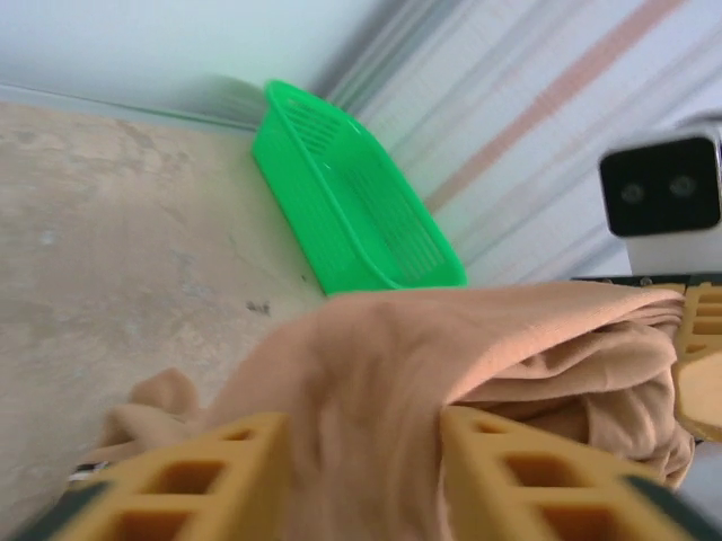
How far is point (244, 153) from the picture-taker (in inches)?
25.03

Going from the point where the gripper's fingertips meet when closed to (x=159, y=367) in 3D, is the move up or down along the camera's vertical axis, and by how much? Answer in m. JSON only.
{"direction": "down", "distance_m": 0.045}

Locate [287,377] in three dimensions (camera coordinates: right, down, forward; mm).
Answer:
(-20, 31, 126)

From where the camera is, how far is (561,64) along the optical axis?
0.640 m

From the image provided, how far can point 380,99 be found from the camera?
77.8 centimetres

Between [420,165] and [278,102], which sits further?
[420,165]

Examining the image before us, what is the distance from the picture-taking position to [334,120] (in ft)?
2.434

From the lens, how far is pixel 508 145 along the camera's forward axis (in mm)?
690

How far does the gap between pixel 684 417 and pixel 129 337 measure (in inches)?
13.72

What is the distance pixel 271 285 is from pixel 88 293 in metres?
0.195

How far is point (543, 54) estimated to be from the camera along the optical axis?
64.9cm

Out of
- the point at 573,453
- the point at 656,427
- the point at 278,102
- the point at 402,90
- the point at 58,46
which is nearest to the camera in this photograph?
the point at 573,453

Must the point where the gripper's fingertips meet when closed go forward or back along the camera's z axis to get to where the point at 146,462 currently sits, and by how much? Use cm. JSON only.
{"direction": "back", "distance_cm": 2.4}

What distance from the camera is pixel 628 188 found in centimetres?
19.3

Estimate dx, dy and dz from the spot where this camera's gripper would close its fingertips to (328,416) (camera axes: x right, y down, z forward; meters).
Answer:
(-0.008, 0.006, 0.024)

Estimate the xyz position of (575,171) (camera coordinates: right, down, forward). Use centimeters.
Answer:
(32.7, -14.3, 65.1)

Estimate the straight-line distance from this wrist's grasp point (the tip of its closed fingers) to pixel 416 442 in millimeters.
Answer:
13

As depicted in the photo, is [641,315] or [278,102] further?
[278,102]

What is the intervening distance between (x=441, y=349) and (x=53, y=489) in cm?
26.8

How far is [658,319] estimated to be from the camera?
0.143 metres

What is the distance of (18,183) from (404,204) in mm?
522

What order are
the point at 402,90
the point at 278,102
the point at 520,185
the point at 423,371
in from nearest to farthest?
the point at 423,371 → the point at 278,102 → the point at 520,185 → the point at 402,90

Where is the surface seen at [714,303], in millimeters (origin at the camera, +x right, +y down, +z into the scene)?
(128, 13, 155)

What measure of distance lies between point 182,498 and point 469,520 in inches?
1.81

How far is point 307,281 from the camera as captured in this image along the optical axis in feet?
1.814

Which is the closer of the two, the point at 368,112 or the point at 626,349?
the point at 626,349

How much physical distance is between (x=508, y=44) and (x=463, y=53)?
70mm
